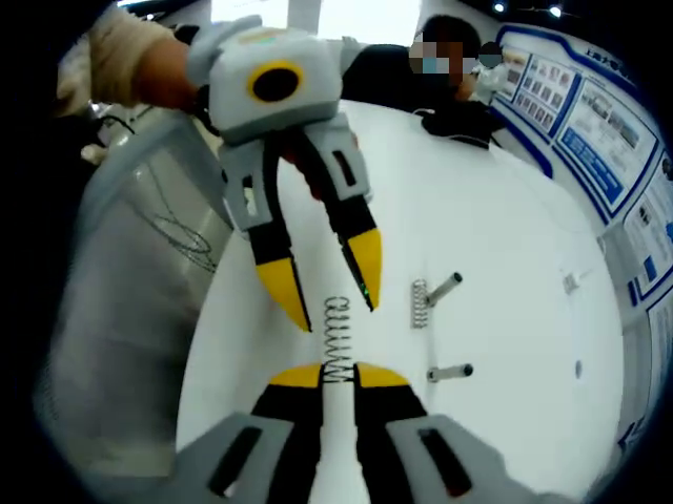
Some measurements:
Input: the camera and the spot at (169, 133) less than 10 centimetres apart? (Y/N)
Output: N
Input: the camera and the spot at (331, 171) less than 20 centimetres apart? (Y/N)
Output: Y
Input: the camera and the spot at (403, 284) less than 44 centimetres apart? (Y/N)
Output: Y
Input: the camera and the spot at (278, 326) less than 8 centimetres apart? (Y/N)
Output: N
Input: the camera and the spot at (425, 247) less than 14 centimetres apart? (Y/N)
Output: N
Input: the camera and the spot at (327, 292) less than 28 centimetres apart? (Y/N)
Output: Y
